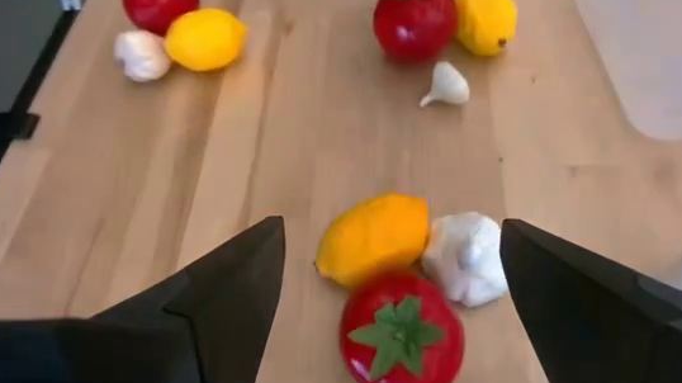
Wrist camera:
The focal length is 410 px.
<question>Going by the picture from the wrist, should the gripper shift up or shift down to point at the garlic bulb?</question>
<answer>down</answer>
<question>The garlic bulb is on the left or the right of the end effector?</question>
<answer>right</answer>
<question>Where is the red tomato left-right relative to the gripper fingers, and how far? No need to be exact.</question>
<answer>right 1 centimetre</answer>
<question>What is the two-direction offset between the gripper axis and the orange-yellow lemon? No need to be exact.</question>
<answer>left 0 centimetres and down 7 centimetres</answer>
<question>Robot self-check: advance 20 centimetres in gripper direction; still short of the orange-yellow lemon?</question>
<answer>no</answer>
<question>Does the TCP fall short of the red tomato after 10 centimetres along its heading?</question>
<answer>no</answer>
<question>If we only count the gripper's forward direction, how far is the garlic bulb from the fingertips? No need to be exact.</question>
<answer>10 centimetres</answer>
